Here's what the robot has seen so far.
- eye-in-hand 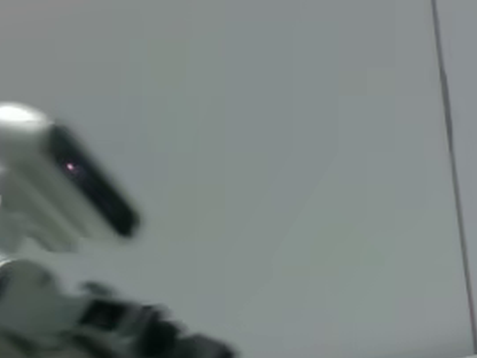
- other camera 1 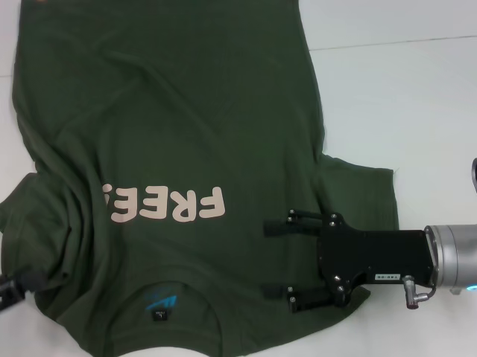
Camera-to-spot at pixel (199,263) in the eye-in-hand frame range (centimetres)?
86.5
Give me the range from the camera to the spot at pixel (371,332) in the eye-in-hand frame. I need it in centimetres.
89.7
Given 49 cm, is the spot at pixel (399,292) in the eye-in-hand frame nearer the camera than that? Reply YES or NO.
NO
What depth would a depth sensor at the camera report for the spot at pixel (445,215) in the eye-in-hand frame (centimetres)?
90.3
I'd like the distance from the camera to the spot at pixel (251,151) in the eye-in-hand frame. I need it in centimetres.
86.6
